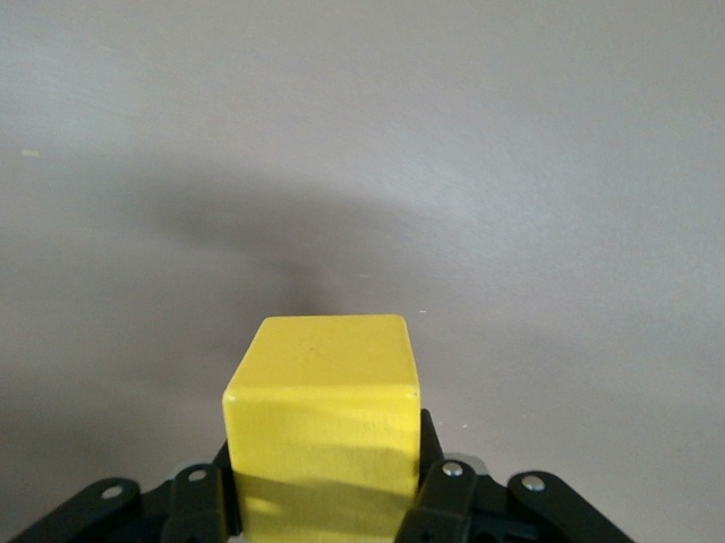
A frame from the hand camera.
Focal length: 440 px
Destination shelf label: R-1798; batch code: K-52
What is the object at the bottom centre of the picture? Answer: A yellow block
Given the spot at pixel column 121, row 364 and the yellow block at column 323, row 420, return the one farther from the camera. Answer: the spot at pixel column 121, row 364
Range to the spot at pixel column 141, row 212? A rough figure will do. Spell it out. Answer: twenty-six centimetres
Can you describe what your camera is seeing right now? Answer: A yellow block with rounded edges is between my black gripper fingers at the bottom of the view. Behind it is a plain grey surface with a soft dark shadow and a few small pale specks.
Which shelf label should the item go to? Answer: R-1798
Tell me the distance between the spot at pixel column 154, row 387 and the yellow block at column 323, row 420. A rough figure will do. Spell it out. Answer: twenty-one centimetres
What depth does the camera see the spot at pixel column 20, row 275 at? A rough figure will do. Spell it out. Answer: twenty-seven centimetres
